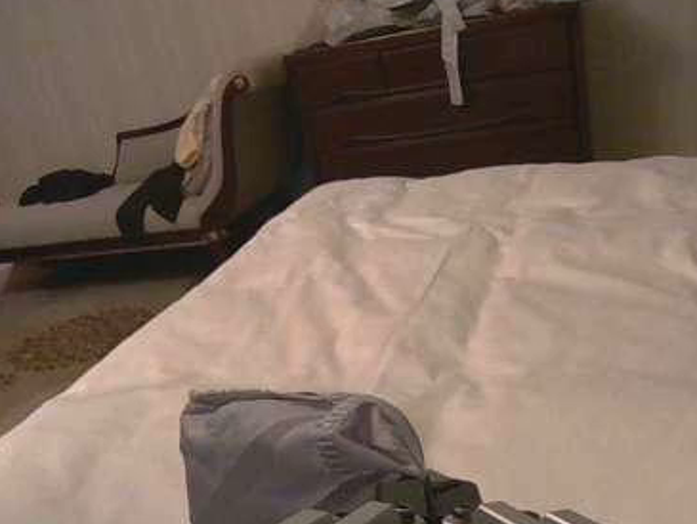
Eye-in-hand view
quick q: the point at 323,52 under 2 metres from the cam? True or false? False.
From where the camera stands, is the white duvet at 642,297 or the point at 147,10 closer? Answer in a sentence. The closer one is the white duvet at 642,297.
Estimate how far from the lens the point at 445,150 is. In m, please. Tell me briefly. Close to 3.08 metres.
